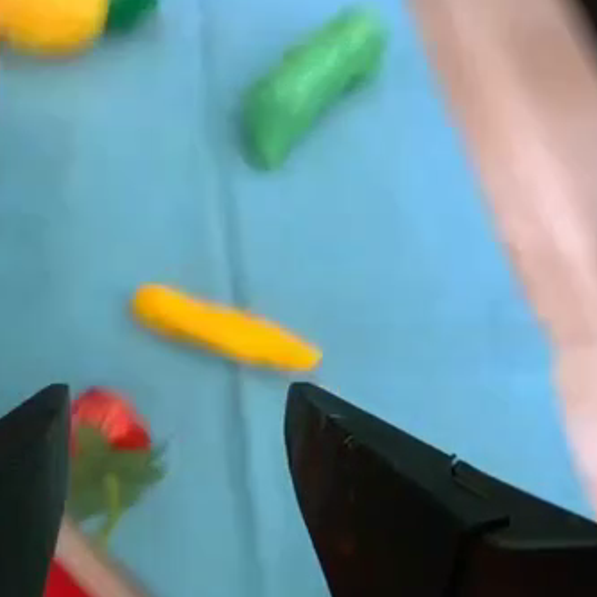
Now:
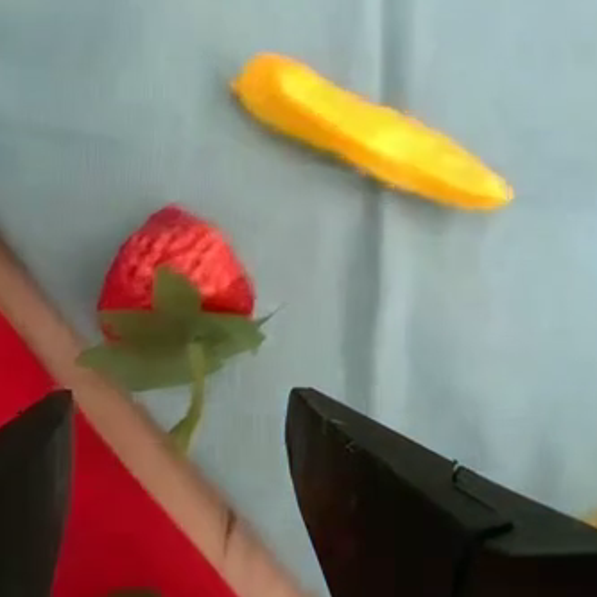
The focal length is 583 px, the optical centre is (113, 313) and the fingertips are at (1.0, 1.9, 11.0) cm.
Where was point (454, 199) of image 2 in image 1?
[281, 364]
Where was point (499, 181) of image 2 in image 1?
[307, 349]
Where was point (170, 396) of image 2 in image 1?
[100, 519]
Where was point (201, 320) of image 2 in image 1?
[109, 452]
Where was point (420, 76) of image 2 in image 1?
[256, 287]
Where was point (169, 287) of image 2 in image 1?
[85, 434]
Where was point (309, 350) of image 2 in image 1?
[204, 474]
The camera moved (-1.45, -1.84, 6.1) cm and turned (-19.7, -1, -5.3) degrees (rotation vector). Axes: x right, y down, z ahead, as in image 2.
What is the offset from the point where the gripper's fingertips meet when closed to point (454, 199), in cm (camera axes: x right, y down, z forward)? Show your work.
Match in image 1: (281, 364)
Lens distortion: small
Corrected for the turn = (281, 364) rotated by (19.7, 1, 5.3) degrees = (300, 177)
Shift in x = 300 - 454 = -154 px
Pixels from centre = 300 - 113 = 187 px
Depth = (focal length * move right - pixels from centre * move ahead) / shift = (583 * (-1.45) - 187 * 6.1) / (-154) = (-845.35 - 1140.7) / (-154) = -1986.05 / (-154) = 12.9 cm
Right of the camera = (x - centre x) * depth / focal length = (454 - 113) * 12.9 / 583 = 7.5 cm
Down from the camera = (y - centre y) * depth / focal length = (199 - 313) * 12.9 / 583 = -2.5 cm
Offset = (right, down, depth) - fingertips = (7.5, -2.5, 12.9) - (1.0, 1.9, 11.0) = (6.5, -4.4, 1.9) cm
Would the fingertips close on that exact spot? no
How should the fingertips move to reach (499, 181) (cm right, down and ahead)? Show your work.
Match in image 1: (307, 349)
Lens distortion: small
Corrected for the turn = (307, 349) rotated by (19.7, 1, 5.3) degrees = (330, 163)
Shift in x = 330 - 499 = -169 px
Pixels from centre = 330 - 113 = 217 px
Depth = (focal length * move right - pixels from centre * move ahead) / shift = (583 * (-1.45) - 217 * 6.1) / (-169) = (-845.35 - 1323.7) / (-169) = -2169.05 / (-169) = 12.8 cm
Right of the camera = (x - centre x) * depth / focal length = (499 - 113) * 12.8 / 583 = 8.5 cm
Down from the camera = (y - centre y) * depth / focal length = (181 - 313) * 12.8 / 583 = -2.9 cm
Offset = (right, down, depth) - fingertips = (8.5, -2.9, 12.8) - (1.0, 1.9, 11.0) = (7.5, -4.8, 1.8) cm
Would the fingertips close on that exact spot? no
